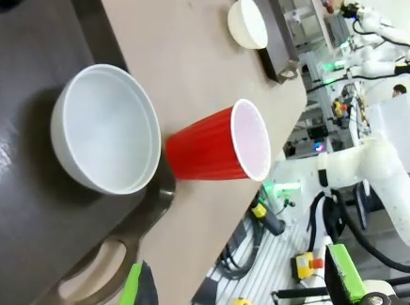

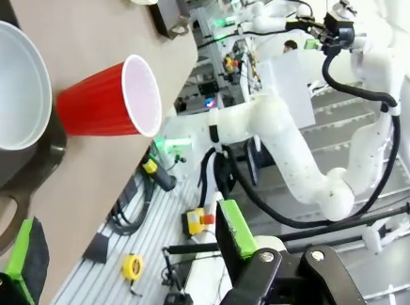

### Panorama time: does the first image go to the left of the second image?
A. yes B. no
A.

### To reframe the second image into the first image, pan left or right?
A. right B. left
B.

